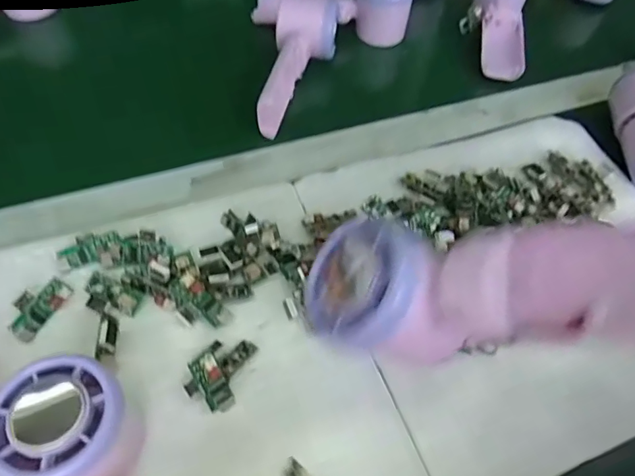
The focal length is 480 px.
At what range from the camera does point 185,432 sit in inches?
10.43

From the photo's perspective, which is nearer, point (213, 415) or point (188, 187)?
point (213, 415)

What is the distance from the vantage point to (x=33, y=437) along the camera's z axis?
0.677ft

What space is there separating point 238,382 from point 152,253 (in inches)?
3.85

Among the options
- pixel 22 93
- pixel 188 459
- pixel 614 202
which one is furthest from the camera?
pixel 22 93

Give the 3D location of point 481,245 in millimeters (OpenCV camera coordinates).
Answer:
(65, 3, 187)

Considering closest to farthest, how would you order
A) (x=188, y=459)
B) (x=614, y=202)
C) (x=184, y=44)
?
(x=188, y=459), (x=614, y=202), (x=184, y=44)

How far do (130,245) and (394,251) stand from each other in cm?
19.4

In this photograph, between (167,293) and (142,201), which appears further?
(142,201)

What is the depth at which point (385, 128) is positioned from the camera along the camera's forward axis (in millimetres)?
420

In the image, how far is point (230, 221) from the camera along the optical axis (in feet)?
1.099

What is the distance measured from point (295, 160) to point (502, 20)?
0.964ft

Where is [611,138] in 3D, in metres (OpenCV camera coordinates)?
(0.260, -0.088, 0.417)

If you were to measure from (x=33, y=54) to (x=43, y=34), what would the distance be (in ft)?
0.080

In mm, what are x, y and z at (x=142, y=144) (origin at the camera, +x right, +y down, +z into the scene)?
(-319, -172, 896)

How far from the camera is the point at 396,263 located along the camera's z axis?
18.5 centimetres

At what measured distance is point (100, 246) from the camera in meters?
0.315

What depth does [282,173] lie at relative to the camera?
382mm

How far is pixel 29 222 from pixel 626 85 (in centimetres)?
51.0

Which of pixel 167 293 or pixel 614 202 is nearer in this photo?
pixel 167 293

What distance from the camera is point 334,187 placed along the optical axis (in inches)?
14.54

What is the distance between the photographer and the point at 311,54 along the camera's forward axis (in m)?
0.463

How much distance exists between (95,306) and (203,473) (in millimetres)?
117
